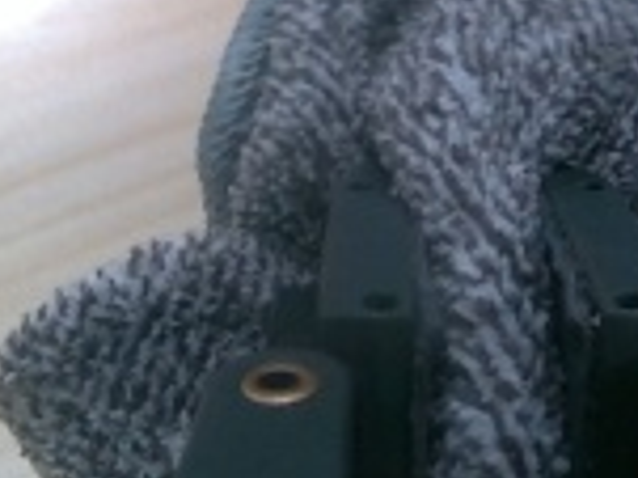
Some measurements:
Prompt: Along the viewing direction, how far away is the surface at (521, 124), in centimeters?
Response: approx. 9.3 cm

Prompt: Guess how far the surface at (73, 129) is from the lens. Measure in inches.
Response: approx. 9.4 in

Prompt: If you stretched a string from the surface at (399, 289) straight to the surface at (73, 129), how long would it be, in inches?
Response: approx. 7.0 in

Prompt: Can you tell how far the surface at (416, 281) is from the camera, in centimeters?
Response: approx. 8.1 cm

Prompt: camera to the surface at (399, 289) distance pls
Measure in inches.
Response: approx. 3.1 in

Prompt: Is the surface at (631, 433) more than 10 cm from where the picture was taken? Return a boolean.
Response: false

